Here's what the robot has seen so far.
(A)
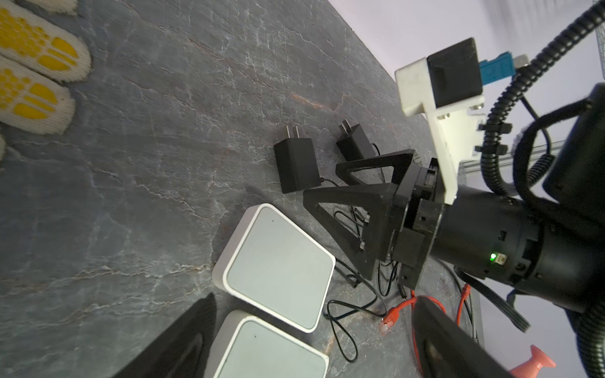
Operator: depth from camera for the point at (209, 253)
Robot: The depth is 18.2 cm.
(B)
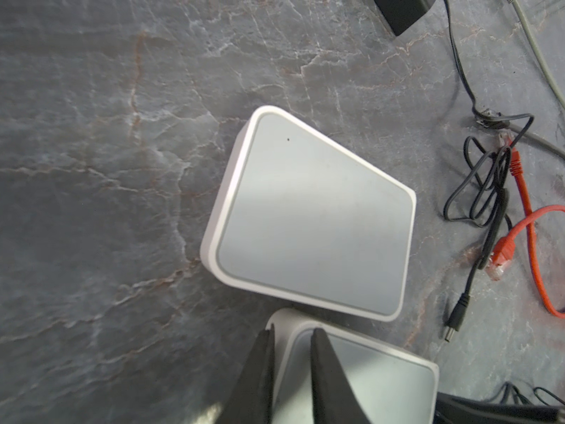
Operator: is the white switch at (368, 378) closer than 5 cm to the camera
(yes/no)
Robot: no
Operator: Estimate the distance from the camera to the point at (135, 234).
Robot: Roughly 9.3 cm.
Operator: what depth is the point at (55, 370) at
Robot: Roughly 8.1 cm from the viewpoint.
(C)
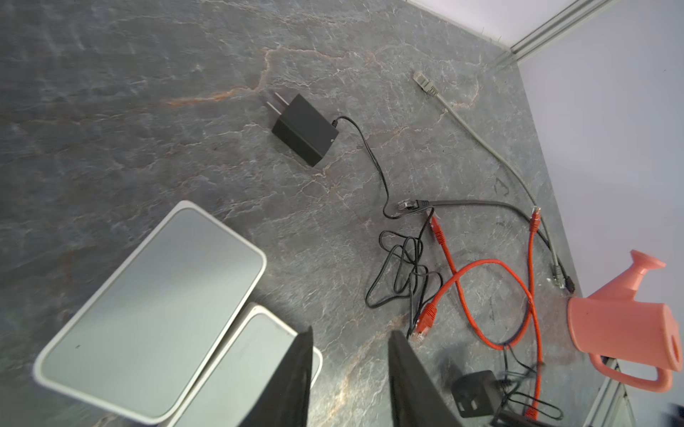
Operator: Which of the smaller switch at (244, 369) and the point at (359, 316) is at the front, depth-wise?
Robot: The smaller switch at (244, 369).
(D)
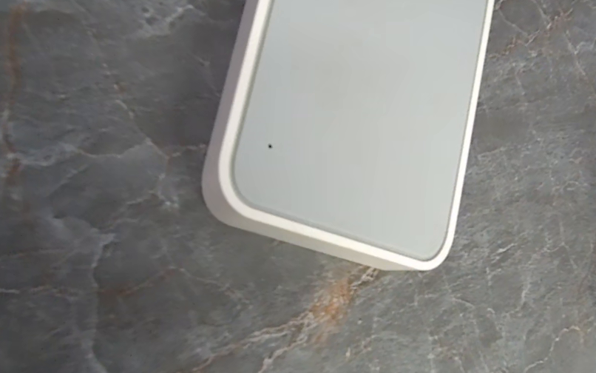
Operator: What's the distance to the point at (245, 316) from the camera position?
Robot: 14.1 cm from the camera.
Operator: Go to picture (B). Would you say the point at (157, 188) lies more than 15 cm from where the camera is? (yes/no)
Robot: no
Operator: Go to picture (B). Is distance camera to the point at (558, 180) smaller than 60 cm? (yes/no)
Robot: yes
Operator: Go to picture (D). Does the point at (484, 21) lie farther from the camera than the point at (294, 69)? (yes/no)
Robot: yes
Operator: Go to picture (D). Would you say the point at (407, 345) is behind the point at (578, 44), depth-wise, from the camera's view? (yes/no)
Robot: no
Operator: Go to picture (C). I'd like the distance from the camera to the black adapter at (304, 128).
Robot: I'd estimate 20.8 cm.
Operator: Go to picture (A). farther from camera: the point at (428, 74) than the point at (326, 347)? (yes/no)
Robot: no
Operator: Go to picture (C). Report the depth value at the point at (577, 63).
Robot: Around 53.3 cm.
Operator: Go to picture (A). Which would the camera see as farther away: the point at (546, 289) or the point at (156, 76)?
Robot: It would be the point at (156, 76).
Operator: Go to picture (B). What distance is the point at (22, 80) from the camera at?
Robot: Somewhere near 8.3 cm.
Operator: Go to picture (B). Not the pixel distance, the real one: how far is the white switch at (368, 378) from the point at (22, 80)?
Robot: I get 17.5 cm.
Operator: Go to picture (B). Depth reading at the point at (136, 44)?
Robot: Looks like 9.8 cm.
